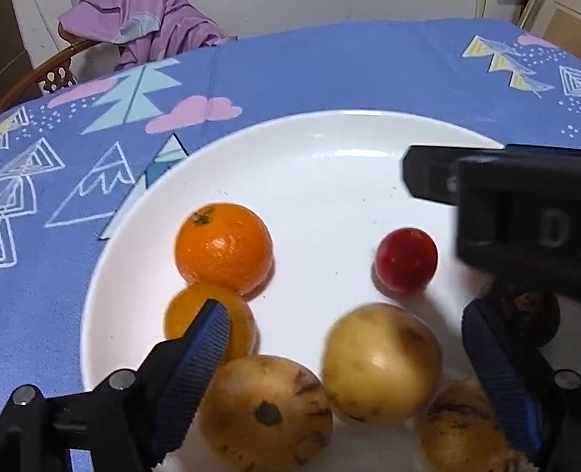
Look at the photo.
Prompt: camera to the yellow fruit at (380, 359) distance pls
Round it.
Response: Depth: 11 centimeters.

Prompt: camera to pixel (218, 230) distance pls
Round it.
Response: Depth: 16 centimeters.

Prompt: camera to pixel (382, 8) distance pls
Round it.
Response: Depth: 110 centimeters.

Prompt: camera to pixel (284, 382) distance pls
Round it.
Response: Depth: 12 centimeters.

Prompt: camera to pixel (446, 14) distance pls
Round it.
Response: Depth: 113 centimeters.

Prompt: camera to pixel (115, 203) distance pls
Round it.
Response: Depth: 25 centimeters.

